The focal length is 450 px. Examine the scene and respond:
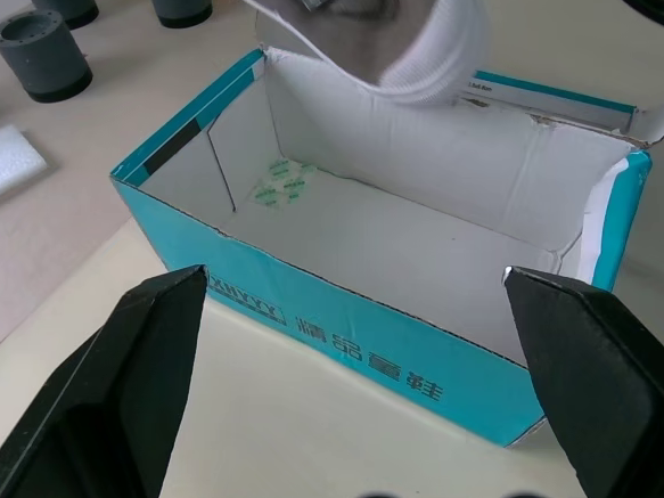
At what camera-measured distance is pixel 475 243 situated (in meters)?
0.279

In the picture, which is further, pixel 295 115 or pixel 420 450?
pixel 295 115

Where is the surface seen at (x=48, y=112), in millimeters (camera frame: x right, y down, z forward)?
(-267, -129, 413)

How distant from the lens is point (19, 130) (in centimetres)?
39.5

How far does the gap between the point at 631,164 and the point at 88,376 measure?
0.707ft

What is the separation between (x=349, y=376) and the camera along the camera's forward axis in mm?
236

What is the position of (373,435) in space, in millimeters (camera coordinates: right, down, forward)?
(20, 92, 217)

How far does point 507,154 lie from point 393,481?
0.174m

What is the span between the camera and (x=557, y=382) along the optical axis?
0.081 m

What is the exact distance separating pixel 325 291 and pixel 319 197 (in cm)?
14.7

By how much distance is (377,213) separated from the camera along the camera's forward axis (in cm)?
30.1

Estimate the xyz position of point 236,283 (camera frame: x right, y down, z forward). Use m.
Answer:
(-0.048, 0.017, 0.222)

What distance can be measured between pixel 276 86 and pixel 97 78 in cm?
26.5

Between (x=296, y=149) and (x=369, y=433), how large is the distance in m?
0.199

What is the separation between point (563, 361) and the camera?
8.0 centimetres

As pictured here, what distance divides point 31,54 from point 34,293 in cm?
23.5

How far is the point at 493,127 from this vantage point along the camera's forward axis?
23.3 centimetres

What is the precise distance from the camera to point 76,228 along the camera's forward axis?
1.034 feet

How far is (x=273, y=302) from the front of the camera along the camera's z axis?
0.216 m

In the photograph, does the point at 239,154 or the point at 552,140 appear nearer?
the point at 552,140
